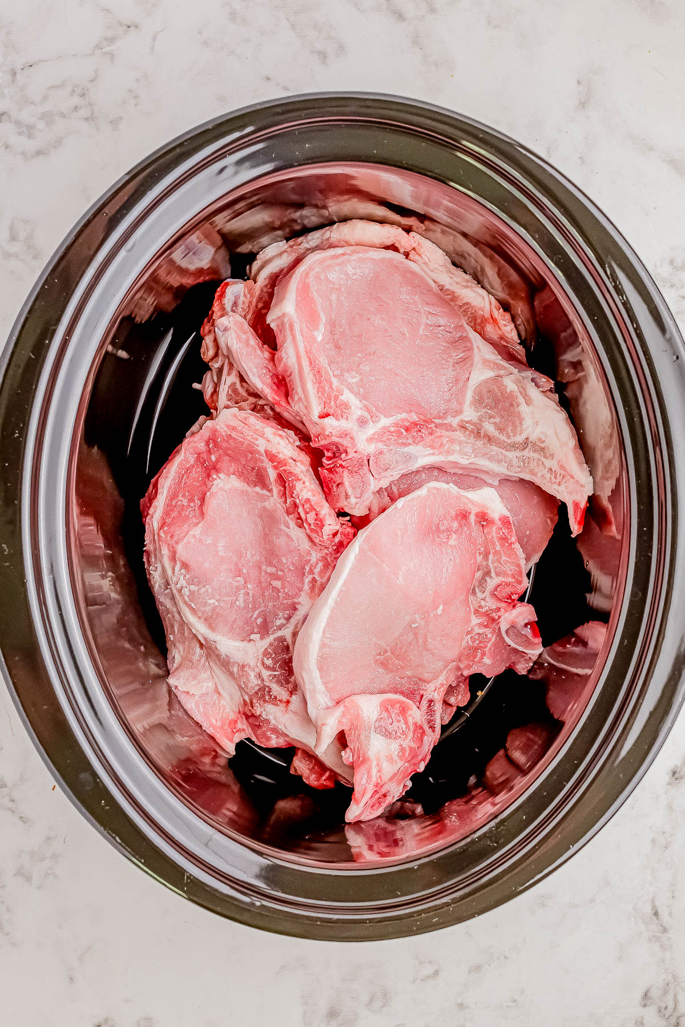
**Question:** how long is the raw pork chop @ <241, 575>
(Unit: m)
**Answer:** 0.129 m

**Question:** is the stack of pork chops over 0.34 m wide
**Answer:** no

**Question:** Can you measure the stack of pork chops @ <357, 508> to the raw pork chop @ <241, 575> in m?
**Answer:** 0.051 m

